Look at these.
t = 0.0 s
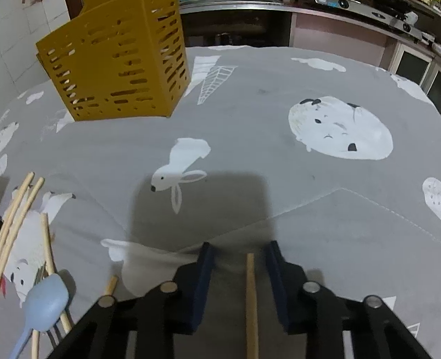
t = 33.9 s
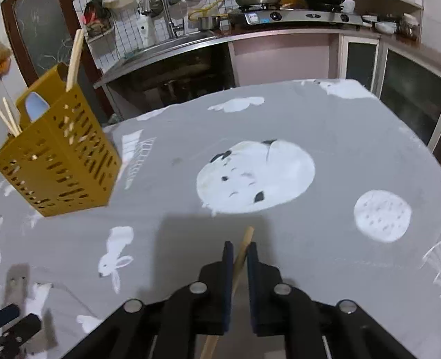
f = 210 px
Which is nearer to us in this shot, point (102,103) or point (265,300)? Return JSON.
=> {"answer": "point (265,300)"}
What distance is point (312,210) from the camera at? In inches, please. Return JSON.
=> {"answer_in": 6.5}
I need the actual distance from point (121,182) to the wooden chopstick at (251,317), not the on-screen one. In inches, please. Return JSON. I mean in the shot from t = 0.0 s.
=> {"answer_in": 5.4}
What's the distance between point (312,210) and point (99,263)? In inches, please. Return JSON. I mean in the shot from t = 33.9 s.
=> {"answer_in": 8.1}
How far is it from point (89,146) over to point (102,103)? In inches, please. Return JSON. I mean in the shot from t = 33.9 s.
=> {"answer_in": 58.1}
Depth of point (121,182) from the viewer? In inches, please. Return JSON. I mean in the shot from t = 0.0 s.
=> {"answer_in": 6.4}
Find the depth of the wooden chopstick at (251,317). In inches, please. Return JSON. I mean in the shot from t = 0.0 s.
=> {"answer_in": 3.9}
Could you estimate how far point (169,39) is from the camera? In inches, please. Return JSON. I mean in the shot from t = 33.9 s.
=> {"answer_in": 42.7}
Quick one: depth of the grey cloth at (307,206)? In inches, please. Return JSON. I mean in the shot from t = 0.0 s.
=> {"answer_in": 5.3}
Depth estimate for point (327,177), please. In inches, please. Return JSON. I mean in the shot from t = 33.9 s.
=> {"answer_in": 7.2}
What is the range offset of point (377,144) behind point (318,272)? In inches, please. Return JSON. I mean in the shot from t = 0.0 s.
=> {"answer_in": 2.1}
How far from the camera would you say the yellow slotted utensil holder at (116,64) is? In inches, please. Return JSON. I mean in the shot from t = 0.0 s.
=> {"answer_in": 6.4}
